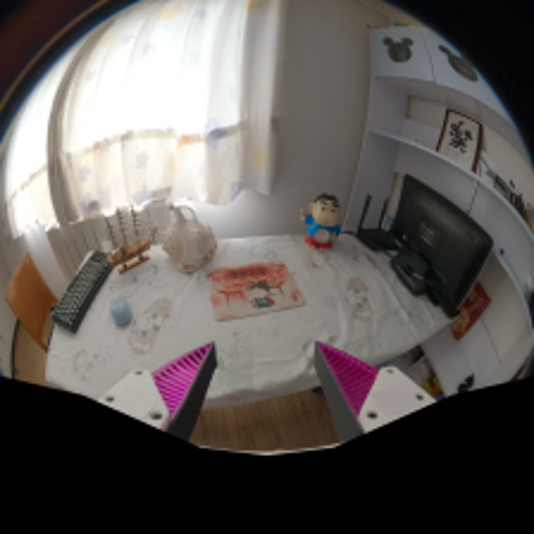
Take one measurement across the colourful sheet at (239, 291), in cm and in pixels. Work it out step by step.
True span ≈ 26.2 cm
Edges: (209, 296), (295, 284)
Span in pixels = √((295 − 209)² + (296 − 284)²) = 87 px
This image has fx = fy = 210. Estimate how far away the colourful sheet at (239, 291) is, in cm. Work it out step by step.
Depth = focal length × true span / span in pixels = 210 × 26.2 / 87 = 63.2 cm
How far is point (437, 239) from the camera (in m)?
0.556
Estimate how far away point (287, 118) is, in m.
0.724
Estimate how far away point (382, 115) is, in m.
0.715
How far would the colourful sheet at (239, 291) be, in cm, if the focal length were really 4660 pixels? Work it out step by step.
Depth = focal length × true span / span in pixels = 4660 × 26.2 / 87 = 1403.4 cm
